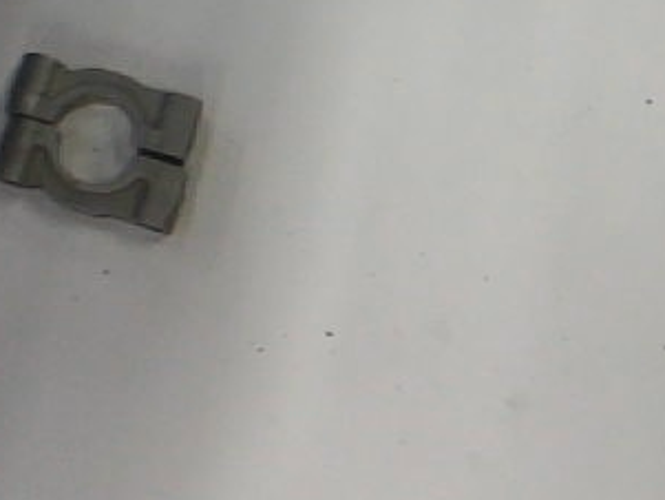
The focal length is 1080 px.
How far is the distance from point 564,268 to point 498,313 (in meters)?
0.024

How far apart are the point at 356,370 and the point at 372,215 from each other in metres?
0.044

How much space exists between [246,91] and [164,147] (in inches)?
1.31

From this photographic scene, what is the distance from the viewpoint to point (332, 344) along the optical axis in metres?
0.310

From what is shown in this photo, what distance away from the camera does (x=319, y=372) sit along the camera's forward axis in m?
0.309

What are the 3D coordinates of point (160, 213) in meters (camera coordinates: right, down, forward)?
(-0.047, -0.010, 0.296)

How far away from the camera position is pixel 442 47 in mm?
326

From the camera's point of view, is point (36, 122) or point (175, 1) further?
point (175, 1)

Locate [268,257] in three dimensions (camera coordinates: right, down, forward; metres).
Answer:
(-0.018, 0.002, 0.311)

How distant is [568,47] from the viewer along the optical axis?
33.2 centimetres

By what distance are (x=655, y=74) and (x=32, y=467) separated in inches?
8.43

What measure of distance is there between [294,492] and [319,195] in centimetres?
8.1

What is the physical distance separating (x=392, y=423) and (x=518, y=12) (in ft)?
0.423

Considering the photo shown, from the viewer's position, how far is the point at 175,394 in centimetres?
30.2

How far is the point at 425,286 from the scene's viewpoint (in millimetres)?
316

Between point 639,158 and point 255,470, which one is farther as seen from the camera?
point 639,158

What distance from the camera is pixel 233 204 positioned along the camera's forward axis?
1.021 feet

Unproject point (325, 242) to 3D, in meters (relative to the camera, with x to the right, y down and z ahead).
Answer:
(-0.002, -0.002, 0.313)

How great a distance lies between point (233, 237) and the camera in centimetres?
31.0

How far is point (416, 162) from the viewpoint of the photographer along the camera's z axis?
12.61 inches
